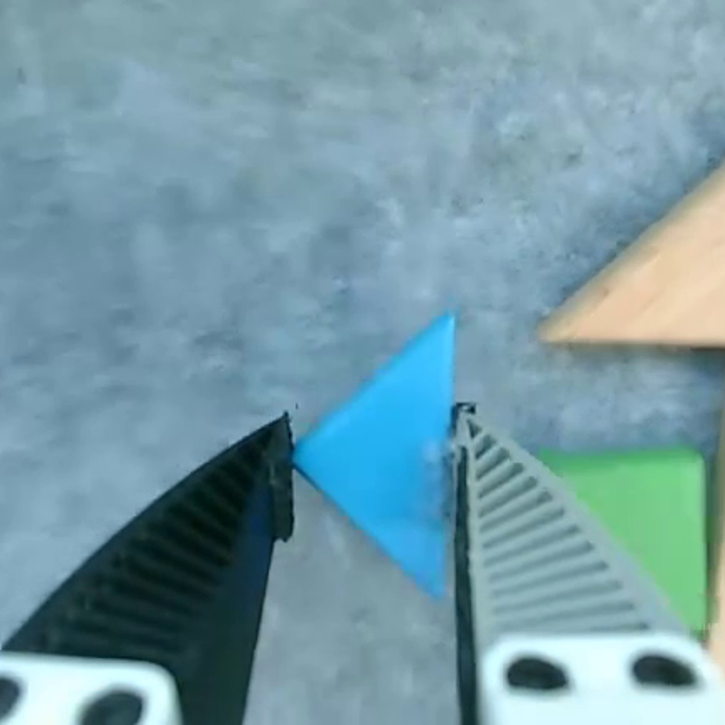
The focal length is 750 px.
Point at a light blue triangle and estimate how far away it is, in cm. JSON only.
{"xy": [390, 463], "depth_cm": 12.7}
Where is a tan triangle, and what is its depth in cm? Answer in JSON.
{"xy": [694, 269], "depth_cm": 11.8}
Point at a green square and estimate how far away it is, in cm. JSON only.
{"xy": [635, 515], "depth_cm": 13.0}
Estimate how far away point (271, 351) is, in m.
0.136
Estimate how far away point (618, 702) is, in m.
0.070
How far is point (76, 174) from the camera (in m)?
0.131
